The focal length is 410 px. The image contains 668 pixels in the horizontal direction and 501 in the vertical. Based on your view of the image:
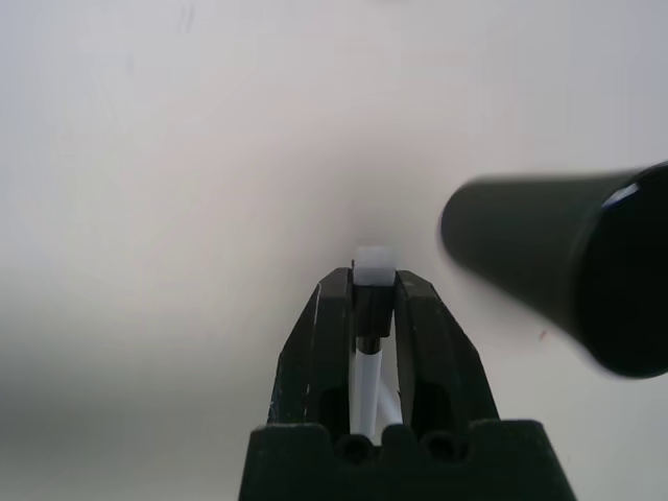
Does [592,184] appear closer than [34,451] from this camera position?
Yes

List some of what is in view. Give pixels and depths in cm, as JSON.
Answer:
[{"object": "white pen", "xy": [372, 267], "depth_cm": 14.0}]

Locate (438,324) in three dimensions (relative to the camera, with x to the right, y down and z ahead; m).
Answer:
(0.028, 0.019, 0.104)

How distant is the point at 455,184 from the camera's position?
246 mm

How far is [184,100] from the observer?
0.656 feet

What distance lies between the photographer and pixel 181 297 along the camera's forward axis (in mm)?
220

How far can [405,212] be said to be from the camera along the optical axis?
242mm

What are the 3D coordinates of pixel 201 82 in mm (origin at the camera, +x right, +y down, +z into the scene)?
(-62, -82, 200)

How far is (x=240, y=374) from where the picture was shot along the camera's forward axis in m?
0.238

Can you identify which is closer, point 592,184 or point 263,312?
point 592,184

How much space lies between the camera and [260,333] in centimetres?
23.5

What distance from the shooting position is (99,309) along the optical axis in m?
0.210

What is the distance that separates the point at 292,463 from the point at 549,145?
0.859 feet

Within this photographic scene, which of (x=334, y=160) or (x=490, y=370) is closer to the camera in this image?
(x=334, y=160)

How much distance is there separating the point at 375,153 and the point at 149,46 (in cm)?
12.4

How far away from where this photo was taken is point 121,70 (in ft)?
0.625

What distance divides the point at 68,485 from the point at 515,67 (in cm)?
34.9

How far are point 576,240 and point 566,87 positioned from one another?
0.155m
